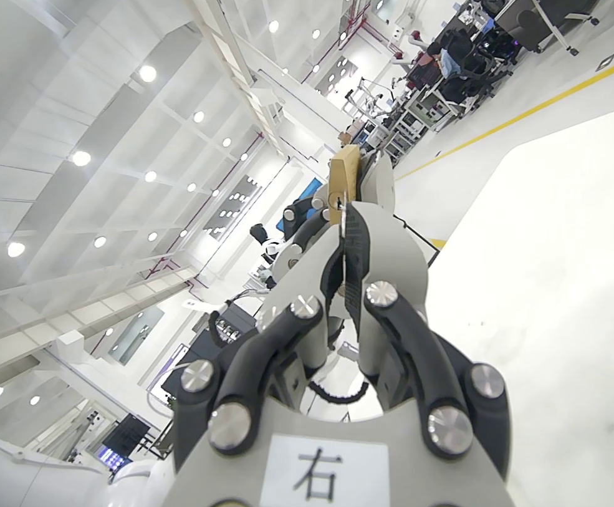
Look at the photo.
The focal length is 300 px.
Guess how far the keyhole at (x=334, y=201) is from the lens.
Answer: 15.8 centimeters.
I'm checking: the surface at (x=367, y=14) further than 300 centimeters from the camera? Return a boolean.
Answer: True
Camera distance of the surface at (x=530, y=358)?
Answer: 27.5 centimeters.
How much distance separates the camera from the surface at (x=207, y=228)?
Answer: 629.7 centimeters.
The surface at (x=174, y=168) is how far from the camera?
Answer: 505.9 centimeters.
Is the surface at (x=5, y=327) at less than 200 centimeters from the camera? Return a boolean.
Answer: False
